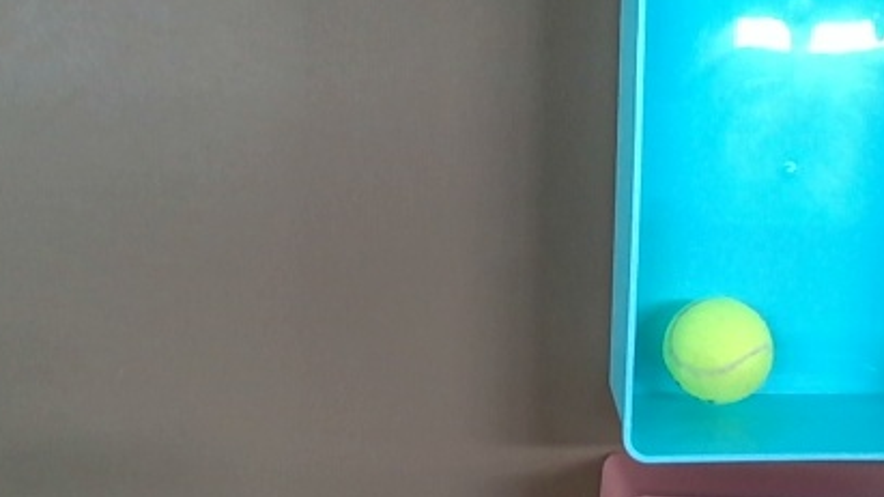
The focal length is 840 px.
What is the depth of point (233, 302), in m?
0.556
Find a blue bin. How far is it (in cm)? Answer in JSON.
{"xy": [878, 108], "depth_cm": 52.8}
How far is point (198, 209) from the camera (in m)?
0.545
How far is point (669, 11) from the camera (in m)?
0.518
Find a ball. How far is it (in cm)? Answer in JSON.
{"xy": [719, 351], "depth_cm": 48.1}
